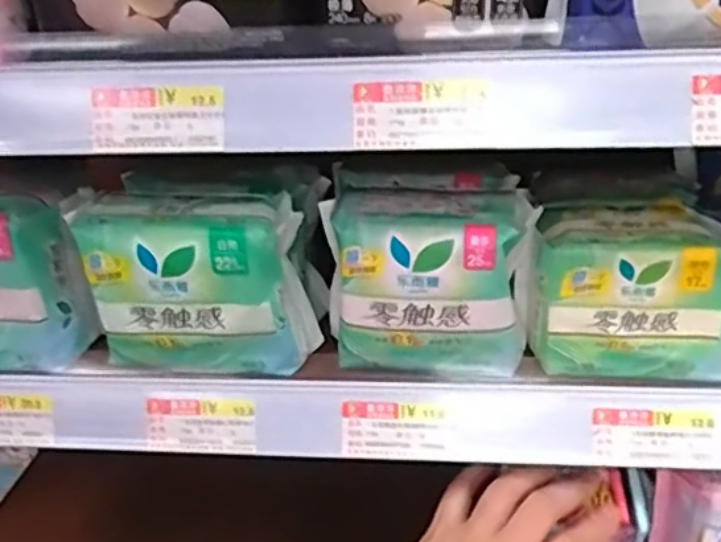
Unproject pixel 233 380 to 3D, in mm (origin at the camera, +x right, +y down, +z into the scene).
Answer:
(-74, 63, 429)

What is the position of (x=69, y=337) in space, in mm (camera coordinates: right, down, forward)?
(-177, 41, 450)

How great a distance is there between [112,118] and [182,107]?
0.035 meters

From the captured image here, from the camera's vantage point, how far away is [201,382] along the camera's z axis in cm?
43.0

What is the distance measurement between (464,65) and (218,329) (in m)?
0.195

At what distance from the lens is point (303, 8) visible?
1.122ft

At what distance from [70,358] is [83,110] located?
16.5 cm

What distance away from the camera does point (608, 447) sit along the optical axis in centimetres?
40.3

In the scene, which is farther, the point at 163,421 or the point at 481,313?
the point at 163,421

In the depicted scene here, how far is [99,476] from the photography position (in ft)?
2.083

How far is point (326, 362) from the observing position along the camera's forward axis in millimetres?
441

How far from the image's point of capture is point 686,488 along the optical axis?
1.499ft

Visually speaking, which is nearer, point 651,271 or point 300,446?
point 651,271

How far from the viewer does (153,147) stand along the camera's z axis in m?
0.355

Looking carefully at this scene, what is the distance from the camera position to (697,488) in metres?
0.451

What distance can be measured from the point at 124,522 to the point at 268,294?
1.101ft

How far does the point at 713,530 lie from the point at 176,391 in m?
0.336

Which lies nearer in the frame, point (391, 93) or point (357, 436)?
point (391, 93)

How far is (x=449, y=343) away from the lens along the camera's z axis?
408mm

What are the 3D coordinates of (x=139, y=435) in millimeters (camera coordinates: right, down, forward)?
(-129, 96, 433)

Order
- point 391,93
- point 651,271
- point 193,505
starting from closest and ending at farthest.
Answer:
point 391,93 → point 651,271 → point 193,505

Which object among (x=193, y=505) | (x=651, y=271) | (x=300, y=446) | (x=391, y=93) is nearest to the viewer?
(x=391, y=93)

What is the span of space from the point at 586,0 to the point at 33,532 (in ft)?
1.894
